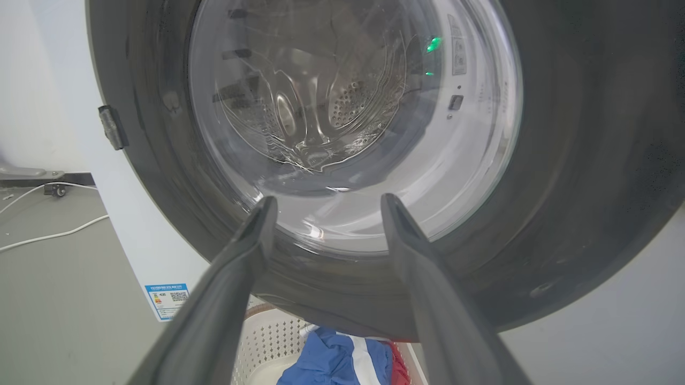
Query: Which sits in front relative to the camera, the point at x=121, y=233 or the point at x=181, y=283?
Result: the point at x=121, y=233
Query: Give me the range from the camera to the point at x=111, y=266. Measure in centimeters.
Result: 65.2 centimeters
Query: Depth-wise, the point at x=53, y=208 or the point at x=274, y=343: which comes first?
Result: the point at x=274, y=343
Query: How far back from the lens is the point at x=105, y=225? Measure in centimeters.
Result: 76.7 centimeters
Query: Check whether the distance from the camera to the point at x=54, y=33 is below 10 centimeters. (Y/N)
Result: N
